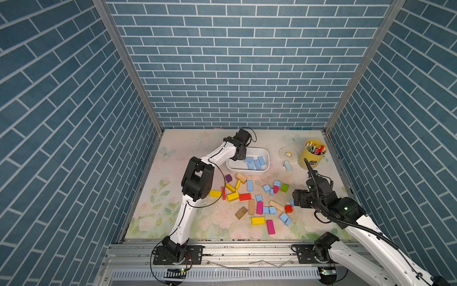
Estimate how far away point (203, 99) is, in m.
1.079
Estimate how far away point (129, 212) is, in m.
0.919
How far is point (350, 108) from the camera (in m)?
1.026
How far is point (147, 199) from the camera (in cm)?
91.3
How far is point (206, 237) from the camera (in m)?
0.802
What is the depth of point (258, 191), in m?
0.946
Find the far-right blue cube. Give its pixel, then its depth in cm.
(251, 165), 102.9 cm
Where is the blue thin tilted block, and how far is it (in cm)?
(258, 166), 103.1 cm
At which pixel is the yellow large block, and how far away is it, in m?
(231, 197), 0.898 m
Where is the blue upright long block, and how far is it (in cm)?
(249, 182), 96.7 cm
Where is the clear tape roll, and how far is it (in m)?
(288, 154), 1.102 m
